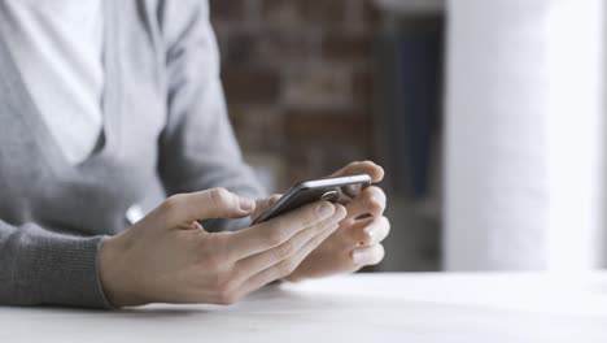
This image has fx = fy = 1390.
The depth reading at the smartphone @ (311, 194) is ninety-nine centimetres.
